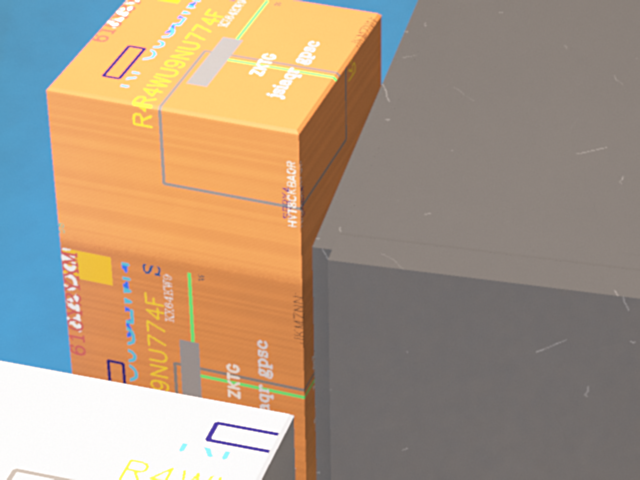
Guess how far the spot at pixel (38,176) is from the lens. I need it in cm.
Approximately 258.4 centimeters.
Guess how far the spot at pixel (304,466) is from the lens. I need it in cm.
Approximately 65.1 centimeters.
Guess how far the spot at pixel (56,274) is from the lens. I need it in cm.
Approximately 242.6 centimeters.
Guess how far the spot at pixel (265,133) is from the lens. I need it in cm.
Approximately 59.4 centimeters.
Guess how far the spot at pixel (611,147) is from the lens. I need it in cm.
Approximately 40.6 centimeters.
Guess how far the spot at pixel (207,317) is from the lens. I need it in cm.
Approximately 63.4 centimeters.
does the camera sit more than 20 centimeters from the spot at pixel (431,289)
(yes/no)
yes
